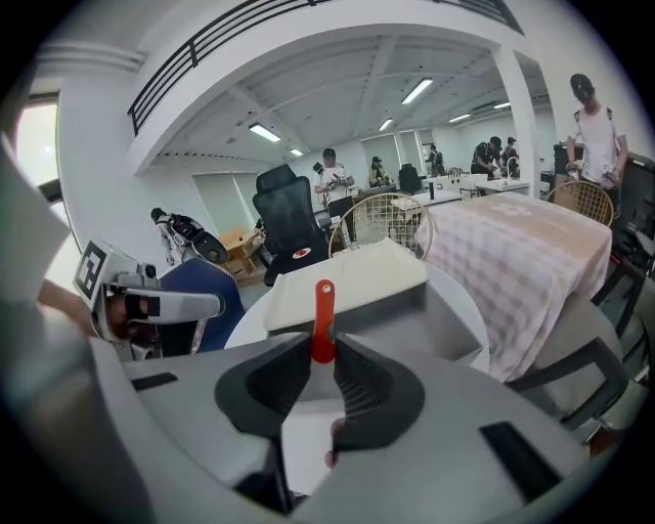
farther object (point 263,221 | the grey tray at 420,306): Point 263,221.
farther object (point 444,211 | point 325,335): Point 444,211.
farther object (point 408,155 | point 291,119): Point 408,155.
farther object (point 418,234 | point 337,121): Point 337,121.
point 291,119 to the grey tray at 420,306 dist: 4138 mm.
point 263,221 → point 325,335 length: 1336 mm.
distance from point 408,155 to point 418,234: 6133 mm.
